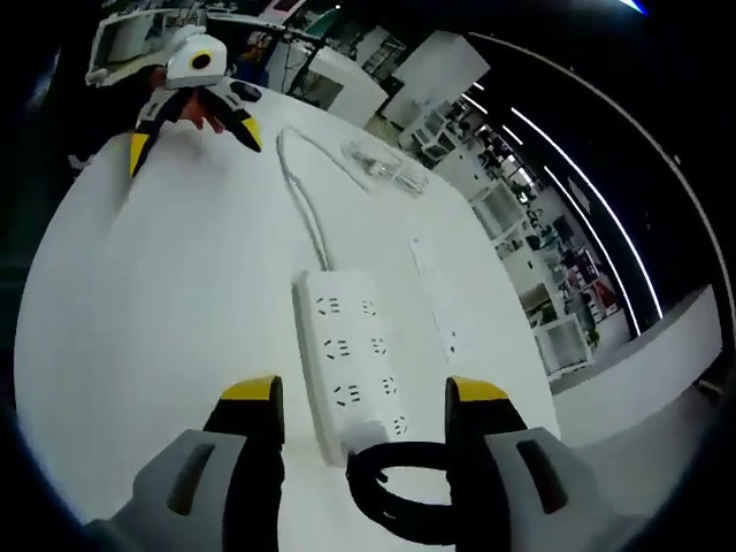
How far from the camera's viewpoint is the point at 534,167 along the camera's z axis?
12.978 feet

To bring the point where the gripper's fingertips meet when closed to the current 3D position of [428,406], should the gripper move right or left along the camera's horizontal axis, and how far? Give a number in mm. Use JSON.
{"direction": "right", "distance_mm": 77}

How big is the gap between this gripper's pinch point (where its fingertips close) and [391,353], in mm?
189

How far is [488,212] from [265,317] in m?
2.337

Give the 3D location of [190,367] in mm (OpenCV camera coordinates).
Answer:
(-145, 76, 153)

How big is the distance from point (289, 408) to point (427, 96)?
5100 mm

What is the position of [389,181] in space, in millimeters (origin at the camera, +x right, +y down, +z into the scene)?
(61, -243, 587)

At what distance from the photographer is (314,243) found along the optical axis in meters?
0.329

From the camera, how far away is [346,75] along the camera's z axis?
5.125 ft

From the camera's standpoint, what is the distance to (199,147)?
0.263m

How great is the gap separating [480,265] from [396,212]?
0.339 m

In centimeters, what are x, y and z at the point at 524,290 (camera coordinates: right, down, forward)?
(144.4, 13.1, 185.9)

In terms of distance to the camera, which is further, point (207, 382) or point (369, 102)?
point (369, 102)

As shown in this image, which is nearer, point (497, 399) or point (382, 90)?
point (497, 399)

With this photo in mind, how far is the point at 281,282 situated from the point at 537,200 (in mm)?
5595

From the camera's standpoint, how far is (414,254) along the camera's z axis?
1.553 ft

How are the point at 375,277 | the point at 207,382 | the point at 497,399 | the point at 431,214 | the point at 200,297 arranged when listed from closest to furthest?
1. the point at 497,399
2. the point at 207,382
3. the point at 200,297
4. the point at 375,277
5. the point at 431,214

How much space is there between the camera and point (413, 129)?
3.183 m

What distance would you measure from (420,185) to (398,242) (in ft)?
0.878

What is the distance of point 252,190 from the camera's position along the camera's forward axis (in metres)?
0.298

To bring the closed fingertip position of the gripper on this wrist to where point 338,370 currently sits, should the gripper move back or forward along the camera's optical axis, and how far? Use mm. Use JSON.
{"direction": "forward", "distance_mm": 93}

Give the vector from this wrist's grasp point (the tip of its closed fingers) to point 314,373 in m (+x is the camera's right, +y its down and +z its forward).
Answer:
(-0.060, 0.037, 0.088)

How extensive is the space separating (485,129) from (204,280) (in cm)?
608.9

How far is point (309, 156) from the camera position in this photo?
0.436m

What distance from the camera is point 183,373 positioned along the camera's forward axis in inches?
5.73

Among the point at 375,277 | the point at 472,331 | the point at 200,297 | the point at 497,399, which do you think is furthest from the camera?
the point at 472,331

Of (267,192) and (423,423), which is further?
(267,192)
